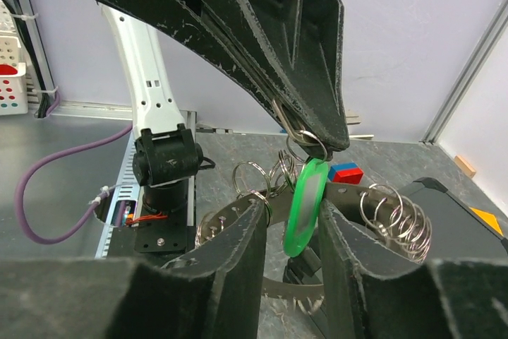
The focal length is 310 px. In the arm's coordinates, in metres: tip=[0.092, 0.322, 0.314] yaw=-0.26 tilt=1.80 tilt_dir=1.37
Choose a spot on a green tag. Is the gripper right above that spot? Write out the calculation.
Green tag: pixel (310, 185)
Spot straight below the gripper: (292, 204)
Offset right in the picture ≈ 0.003 m
Offset up in the picture ≈ -0.012 m, ignoring height (the point only appears above the landing spot because of the viewpoint)
Picture right, in the arm's axes = (cos(yaw), sin(yaw)) = (cos(-0.26), sin(-0.26)) = (0.966, -0.257)
Picture up, in the arm's axes = (-sin(yaw), cos(yaw)) = (0.257, 0.966)
Move = offset right · picture right + offset up · picture up = 0.003 · (0.966, -0.257) + (-0.012) · (0.257, 0.966) = (0.000, -0.012) m
Goal = tip + move = (0.092, 0.322) + (0.000, -0.012) = (0.092, 0.310) m
Distance to move = √(0.000² + (-0.012)²) = 0.012 m
Lined up (within 0.02 m)? 0.012 < 0.02, so yes
